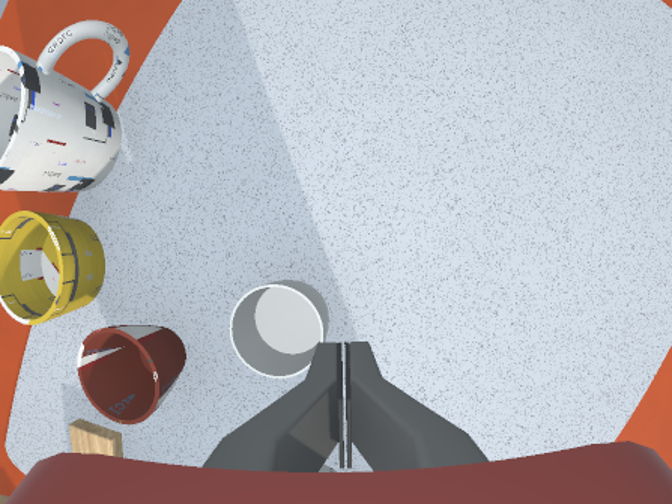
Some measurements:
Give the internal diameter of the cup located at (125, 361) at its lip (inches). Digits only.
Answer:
1.9
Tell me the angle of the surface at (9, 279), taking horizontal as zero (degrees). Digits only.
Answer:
87
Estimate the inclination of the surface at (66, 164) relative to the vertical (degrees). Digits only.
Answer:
3
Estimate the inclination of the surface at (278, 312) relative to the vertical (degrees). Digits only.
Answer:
90
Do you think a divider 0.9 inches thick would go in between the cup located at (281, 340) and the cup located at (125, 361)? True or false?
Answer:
true
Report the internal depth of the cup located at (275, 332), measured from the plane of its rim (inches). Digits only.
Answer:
1.4
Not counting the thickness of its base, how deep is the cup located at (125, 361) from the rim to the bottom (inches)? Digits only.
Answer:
2.0
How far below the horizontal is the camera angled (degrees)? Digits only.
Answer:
83
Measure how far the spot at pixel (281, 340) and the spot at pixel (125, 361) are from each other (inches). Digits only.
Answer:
4.0
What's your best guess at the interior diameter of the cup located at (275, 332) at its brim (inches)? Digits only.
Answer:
1.8
